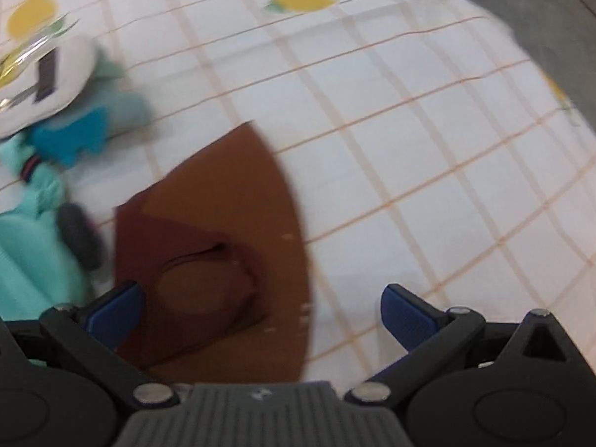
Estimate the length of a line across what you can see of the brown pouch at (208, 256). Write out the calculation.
True size ≈ 8.4 cm
Edges: (114, 263), (305, 250)
Size in the image = √((305 − 114)² + (263 − 250)²) = 191 px
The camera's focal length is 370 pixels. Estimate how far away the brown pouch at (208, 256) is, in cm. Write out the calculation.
Distance = focal length × true size ÷ size in the image = 370 × 8.4 ÷ 191 = 16.3 cm
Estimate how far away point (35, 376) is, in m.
0.058
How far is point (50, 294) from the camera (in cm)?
12.3
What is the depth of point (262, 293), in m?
0.146
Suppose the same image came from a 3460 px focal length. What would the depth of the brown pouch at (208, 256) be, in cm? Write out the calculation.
Distance = focal length × true size ÷ size in the image = 3460 × 8.4 ÷ 191 = 152.2 cm
